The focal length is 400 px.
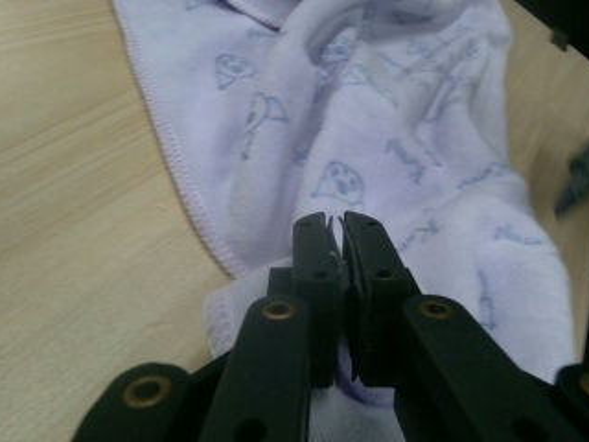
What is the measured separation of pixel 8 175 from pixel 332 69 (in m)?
0.158

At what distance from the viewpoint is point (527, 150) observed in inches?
10.97

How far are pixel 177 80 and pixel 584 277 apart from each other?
9.53 inches

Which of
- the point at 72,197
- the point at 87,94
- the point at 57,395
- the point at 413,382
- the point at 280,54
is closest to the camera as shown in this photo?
the point at 413,382

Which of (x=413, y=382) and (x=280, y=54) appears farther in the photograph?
(x=280, y=54)

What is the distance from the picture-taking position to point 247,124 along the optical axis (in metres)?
0.174

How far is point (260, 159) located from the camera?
164 millimetres

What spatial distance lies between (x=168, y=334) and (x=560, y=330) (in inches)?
5.26

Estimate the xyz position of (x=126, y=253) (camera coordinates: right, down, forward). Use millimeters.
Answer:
(-57, 11, 135)

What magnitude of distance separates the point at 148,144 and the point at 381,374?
0.415ft

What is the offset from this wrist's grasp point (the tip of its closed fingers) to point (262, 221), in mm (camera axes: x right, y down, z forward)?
(-22, -7, 34)

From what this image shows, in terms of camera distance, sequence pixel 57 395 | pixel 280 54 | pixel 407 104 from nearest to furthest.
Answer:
pixel 57 395, pixel 280 54, pixel 407 104

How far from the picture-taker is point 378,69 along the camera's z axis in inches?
9.01

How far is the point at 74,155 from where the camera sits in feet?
0.478

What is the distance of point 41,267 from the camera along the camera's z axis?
0.401 ft

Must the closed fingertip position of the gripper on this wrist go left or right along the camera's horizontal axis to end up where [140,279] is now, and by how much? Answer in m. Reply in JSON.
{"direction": "left", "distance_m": 0.061}

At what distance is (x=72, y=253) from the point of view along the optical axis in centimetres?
12.8

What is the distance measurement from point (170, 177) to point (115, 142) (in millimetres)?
25

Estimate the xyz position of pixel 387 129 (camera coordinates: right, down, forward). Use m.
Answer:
(0.047, -0.046, 0.200)

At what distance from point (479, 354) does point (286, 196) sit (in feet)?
0.379

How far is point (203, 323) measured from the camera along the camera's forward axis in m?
0.127

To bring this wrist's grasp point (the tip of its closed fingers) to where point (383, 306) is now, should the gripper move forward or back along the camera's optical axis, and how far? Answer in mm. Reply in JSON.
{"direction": "back", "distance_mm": 36}

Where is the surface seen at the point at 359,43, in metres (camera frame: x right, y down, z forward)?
(0.038, -0.104, 0.234)

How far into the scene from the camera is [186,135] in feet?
0.544

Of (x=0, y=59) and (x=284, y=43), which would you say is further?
(x=284, y=43)

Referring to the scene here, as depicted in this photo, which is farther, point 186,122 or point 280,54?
point 280,54

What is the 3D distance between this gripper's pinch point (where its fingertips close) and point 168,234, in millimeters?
64
